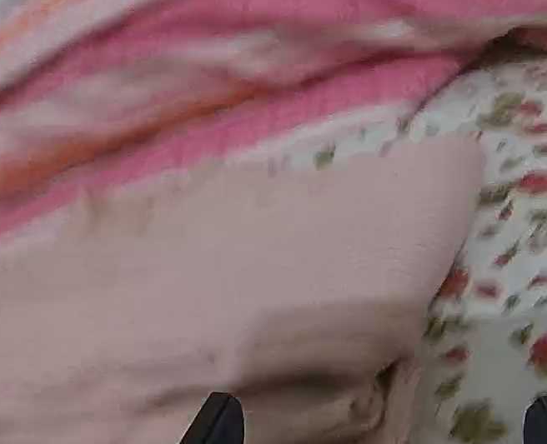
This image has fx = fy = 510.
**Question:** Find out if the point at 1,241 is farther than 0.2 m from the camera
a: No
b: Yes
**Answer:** b

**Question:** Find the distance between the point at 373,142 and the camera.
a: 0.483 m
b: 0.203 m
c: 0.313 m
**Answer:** c

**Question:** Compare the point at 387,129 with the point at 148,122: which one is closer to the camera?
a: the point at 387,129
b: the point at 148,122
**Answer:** a

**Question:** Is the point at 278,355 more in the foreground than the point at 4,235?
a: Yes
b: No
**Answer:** a

